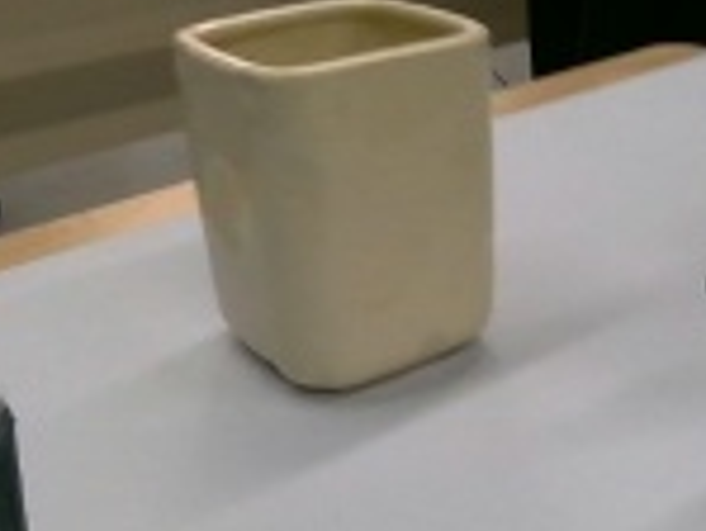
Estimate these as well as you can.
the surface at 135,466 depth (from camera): 31.3 cm
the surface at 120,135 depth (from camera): 163.5 cm
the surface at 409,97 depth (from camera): 30.6 cm
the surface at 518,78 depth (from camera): 213.7 cm
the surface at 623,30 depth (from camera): 160.6 cm
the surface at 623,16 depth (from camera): 159.5 cm
